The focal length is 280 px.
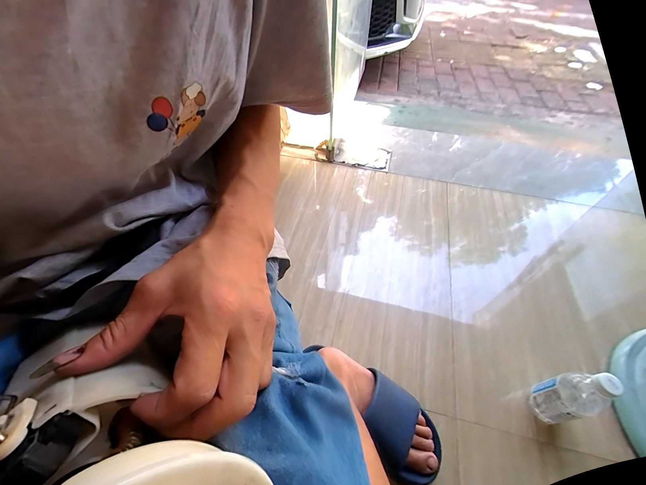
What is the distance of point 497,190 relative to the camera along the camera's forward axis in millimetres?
830

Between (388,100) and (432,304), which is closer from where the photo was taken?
(432,304)

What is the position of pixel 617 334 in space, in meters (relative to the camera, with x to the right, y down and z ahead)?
(0.573, 0.179, 0.548)

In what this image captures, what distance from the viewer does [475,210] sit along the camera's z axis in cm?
82.4

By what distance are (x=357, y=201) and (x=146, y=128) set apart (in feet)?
2.321

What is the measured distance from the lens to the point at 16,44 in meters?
0.134

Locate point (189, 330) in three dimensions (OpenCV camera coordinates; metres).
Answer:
(-0.072, 0.047, 0.151)

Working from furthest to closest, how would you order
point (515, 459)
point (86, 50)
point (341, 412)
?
point (515, 459) > point (341, 412) > point (86, 50)

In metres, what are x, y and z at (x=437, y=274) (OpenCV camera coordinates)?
(0.277, 0.077, 0.678)

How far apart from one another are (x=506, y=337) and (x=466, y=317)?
0.079 metres

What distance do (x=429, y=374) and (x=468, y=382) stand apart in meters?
0.074

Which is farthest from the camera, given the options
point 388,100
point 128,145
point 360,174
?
point 388,100

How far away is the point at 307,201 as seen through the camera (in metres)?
0.846

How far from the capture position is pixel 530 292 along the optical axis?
2.031ft

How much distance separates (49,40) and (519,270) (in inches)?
31.98

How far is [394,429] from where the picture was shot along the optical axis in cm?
44.6

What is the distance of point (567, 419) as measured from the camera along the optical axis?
45.3cm

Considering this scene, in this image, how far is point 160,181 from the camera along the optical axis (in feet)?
0.878

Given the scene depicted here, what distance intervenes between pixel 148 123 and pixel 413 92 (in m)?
1.639

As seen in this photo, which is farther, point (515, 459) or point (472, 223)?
point (472, 223)

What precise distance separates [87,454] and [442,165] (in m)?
1.047

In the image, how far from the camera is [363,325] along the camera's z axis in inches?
23.68

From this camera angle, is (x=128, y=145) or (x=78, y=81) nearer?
(x=78, y=81)
